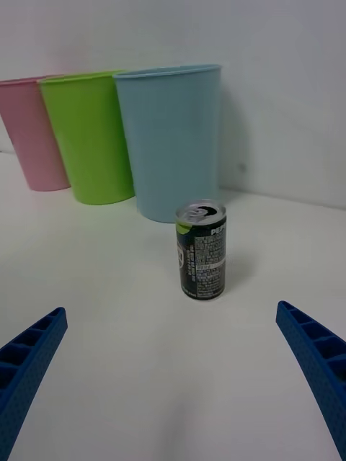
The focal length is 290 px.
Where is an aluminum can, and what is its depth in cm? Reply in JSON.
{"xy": [200, 250], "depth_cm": 28.1}
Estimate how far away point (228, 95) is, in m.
0.482
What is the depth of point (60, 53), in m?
0.629
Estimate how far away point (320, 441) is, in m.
0.197
